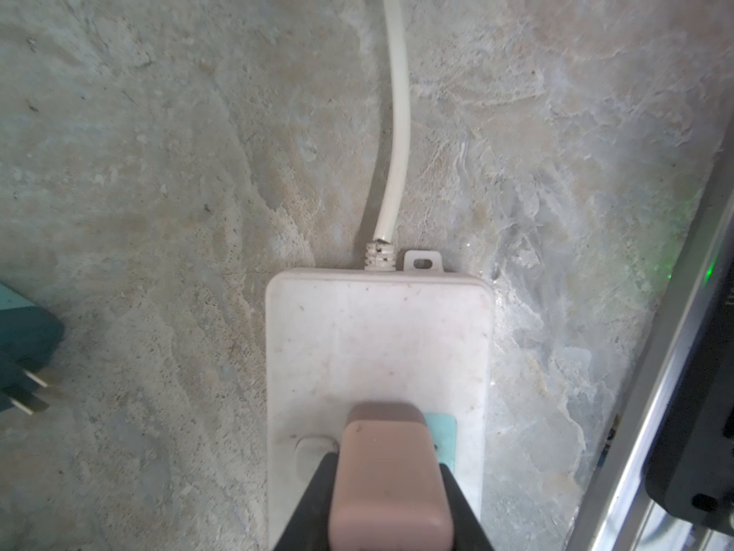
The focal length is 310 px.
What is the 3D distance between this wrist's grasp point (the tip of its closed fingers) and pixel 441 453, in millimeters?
27

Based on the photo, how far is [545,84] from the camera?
4.93 inches

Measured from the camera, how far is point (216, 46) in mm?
130

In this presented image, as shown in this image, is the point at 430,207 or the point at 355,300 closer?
the point at 355,300

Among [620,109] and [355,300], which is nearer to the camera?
[355,300]

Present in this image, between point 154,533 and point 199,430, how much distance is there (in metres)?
0.054

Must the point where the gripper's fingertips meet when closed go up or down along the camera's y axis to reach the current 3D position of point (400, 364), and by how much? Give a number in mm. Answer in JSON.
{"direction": "up", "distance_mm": 27}

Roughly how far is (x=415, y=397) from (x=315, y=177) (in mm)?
90

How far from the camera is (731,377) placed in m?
0.116

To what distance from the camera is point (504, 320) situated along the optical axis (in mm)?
131

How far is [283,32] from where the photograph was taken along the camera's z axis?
0.128m

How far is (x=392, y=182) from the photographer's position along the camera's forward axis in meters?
0.120

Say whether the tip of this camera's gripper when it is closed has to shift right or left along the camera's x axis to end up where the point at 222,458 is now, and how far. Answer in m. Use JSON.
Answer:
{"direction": "left", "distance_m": 0.068}

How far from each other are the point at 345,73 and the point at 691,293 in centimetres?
16.8

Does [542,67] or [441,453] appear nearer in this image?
[441,453]

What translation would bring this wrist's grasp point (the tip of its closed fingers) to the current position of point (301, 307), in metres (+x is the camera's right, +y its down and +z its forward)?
(-0.024, -0.046, 0.011)

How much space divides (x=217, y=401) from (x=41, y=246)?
9.7cm

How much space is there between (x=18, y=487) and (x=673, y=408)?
0.983 feet

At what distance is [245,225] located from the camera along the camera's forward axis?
0.133 m

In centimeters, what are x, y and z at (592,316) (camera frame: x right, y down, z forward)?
(9.8, 1.7, 12.9)

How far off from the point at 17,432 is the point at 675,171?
0.307 metres

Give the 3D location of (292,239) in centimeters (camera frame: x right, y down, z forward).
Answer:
(-3.2, -1.3, 13.3)

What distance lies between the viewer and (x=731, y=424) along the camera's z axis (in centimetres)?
11.7

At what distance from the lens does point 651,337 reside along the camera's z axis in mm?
129

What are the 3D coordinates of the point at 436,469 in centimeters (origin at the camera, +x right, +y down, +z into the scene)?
(1.7, 4.4, 7.2)
